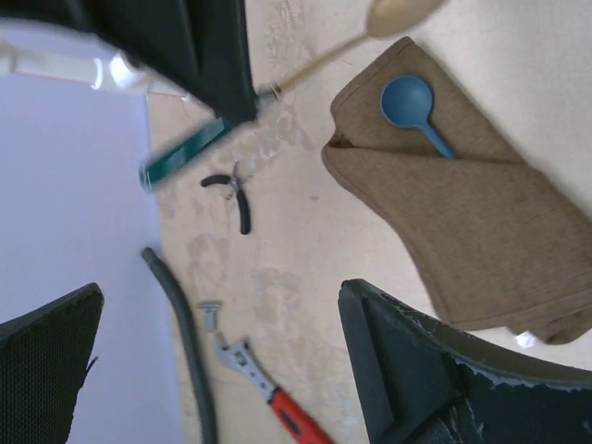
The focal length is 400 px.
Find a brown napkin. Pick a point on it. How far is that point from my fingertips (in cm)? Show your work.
Where the fingertips would meet: at (226, 293), depth ~ 14.8 cm
Brown napkin: at (523, 268), depth ~ 29.3 cm
Forward = object depth - fingertip depth = 29.3 - 14.8 = 14.5 cm
Right of the fingertips ~ 21.3 cm
Down from the fingertips ~ 0.7 cm
Total distance = sqrt(forward**2 + right**2 + down**2) = sqrt(14.5**2 + 21.3**2 + 0.7**2) = 25.8 cm
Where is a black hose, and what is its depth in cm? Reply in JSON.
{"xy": [202, 388], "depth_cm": 59.7}
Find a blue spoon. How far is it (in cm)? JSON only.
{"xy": [406, 97], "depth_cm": 34.0}
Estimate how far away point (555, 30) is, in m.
0.29
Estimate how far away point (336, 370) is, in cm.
44.6
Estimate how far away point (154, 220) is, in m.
0.70
